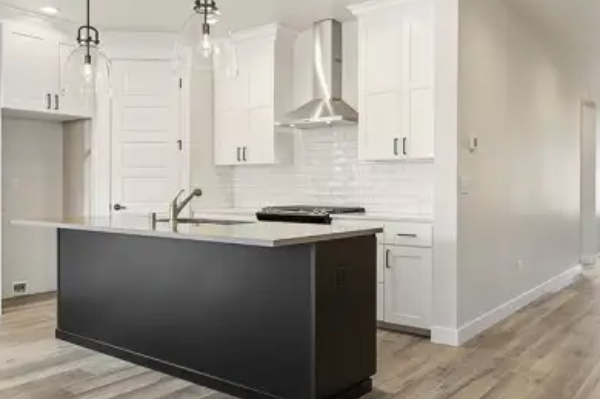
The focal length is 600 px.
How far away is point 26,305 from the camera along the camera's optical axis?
18.0 feet

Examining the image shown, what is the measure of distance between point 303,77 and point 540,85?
95.3 inches

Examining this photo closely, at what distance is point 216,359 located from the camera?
3.35m

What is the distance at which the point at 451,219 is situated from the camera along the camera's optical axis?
14.5 feet

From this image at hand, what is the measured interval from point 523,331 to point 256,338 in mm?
2633

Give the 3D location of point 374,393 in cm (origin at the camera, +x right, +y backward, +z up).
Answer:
(41, -336, -107)

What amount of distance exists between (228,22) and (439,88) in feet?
7.63

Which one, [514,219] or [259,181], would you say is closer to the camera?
[514,219]

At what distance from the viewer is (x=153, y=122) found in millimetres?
6070

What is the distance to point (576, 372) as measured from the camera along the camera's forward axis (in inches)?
152

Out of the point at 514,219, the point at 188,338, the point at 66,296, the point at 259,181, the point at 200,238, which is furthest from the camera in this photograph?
the point at 259,181

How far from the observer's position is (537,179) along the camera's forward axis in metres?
6.18

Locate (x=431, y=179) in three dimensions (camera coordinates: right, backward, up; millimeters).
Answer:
(1158, -5426, 179)

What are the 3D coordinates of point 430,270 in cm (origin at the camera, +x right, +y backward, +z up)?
(97, -460, -53)

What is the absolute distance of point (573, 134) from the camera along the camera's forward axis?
7.49 metres

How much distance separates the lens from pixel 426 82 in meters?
4.91

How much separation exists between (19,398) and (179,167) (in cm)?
336

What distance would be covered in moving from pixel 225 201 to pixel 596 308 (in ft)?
12.5

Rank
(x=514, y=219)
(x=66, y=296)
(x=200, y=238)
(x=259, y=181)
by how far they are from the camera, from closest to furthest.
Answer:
(x=200, y=238)
(x=66, y=296)
(x=514, y=219)
(x=259, y=181)

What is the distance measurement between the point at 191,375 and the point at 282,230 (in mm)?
1088

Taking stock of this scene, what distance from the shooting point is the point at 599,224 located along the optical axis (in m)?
9.36

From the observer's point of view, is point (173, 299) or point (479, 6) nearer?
point (173, 299)

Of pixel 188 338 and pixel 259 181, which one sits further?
pixel 259 181
